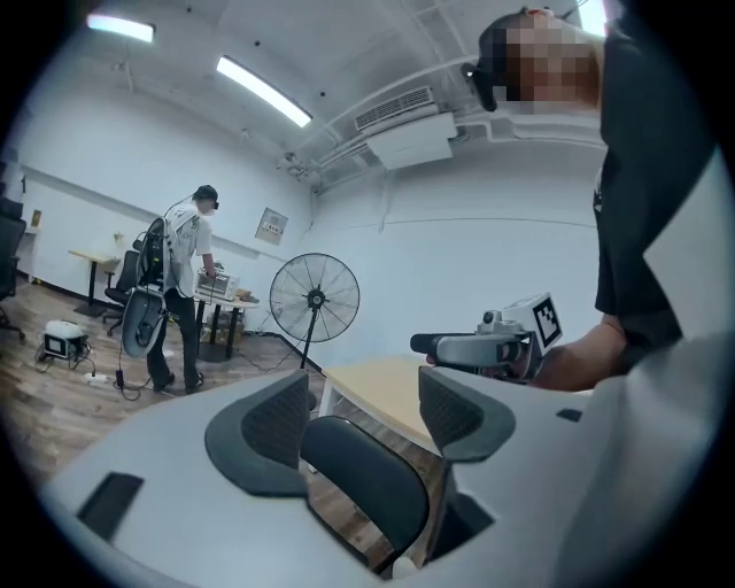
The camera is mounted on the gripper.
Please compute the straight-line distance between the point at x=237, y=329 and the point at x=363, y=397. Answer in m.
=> 2.688 m
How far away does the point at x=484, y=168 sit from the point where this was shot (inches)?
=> 59.3 in
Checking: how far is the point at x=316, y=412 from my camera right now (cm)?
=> 141.9 cm
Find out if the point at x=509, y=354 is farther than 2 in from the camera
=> Yes
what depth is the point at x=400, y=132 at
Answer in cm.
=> 145.7 cm
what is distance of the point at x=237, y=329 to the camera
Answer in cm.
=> 239.5 cm
